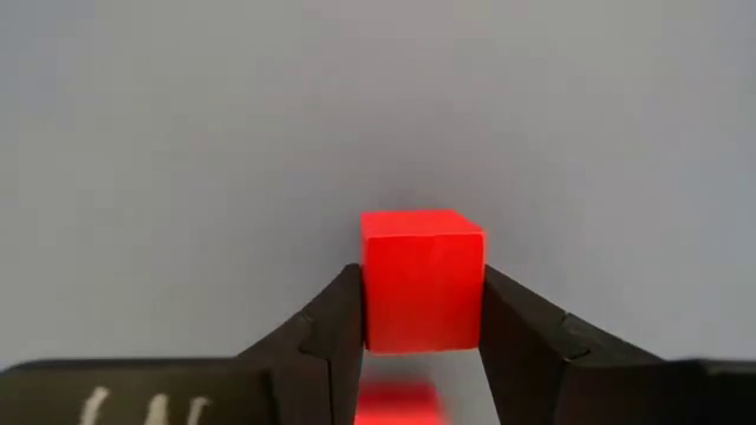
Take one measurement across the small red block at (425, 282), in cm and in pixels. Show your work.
Actual size ≈ 2.9 cm
Opposite edges: (363, 282), (484, 282)
Size in pixels = 484 - 363 = 121 px
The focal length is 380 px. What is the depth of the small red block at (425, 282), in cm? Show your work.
Distance = focal length × actual size / size in pixels = 380 × 2.9 / 121 = 9.1 cm
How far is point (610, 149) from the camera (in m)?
0.12
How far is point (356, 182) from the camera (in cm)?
12.4
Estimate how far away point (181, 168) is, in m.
0.12
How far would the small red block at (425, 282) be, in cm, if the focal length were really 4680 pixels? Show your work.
Distance = focal length × actual size / size in pixels = 4680 × 2.9 / 121 = 112.2 cm
